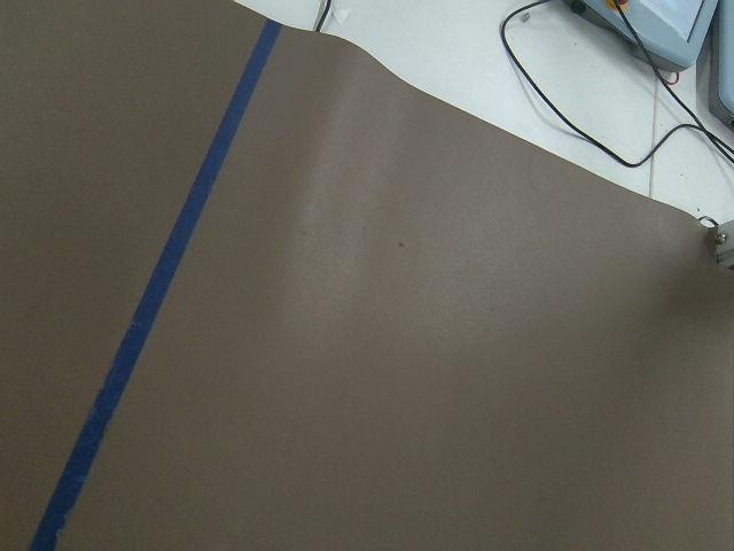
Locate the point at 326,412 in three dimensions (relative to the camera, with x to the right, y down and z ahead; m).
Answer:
(-0.022, 0.071, 0.282)

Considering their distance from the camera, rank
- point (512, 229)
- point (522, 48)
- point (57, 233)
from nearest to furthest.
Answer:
point (57, 233)
point (512, 229)
point (522, 48)

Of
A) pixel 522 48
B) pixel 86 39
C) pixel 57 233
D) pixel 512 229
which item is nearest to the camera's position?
pixel 57 233

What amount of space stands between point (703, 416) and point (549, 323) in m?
0.13

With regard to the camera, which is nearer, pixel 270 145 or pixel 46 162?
pixel 46 162

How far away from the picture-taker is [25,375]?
0.788 ft

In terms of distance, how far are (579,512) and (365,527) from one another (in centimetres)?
13.4

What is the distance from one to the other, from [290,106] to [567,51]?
40.0cm

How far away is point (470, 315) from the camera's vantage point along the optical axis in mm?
330

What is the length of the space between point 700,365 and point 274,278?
307 millimetres

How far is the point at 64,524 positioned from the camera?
9.02 inches

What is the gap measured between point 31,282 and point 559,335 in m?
0.30

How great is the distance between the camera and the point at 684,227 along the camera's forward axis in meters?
0.41

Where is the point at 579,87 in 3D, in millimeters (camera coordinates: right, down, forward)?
(231, -207, 579)

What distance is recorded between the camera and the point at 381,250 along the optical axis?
0.32 metres

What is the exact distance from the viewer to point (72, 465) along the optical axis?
237 millimetres

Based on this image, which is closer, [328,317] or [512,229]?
[328,317]

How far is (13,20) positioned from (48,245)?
13.1cm

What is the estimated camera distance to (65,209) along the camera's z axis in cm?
26.7

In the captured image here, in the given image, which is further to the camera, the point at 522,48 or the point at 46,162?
the point at 522,48

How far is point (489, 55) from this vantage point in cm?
54.7

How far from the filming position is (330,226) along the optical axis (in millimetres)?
315

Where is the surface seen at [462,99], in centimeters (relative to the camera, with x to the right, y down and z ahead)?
(9.3, -17.4, 51.9)
